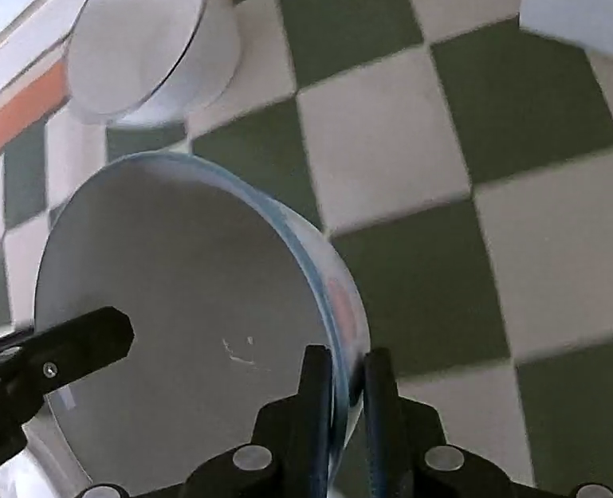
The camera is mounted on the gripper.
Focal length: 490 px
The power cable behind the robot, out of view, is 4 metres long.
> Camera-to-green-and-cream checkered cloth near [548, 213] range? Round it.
20 cm
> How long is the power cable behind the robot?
The power cable is 4 metres long.
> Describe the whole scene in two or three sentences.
Black gripper fingers hold the rim of a large, round, blue-edged vessel with a pale inside. It is over a surface with green and cream checks. Another round pale object is at the top left, and part of a white object shows at the top right.
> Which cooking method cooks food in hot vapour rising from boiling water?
Steaming
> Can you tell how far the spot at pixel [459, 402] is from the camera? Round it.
22 cm
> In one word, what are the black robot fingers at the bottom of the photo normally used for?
Gripping
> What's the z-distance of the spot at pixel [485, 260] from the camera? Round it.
22 cm
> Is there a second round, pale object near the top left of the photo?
Yes, there is.
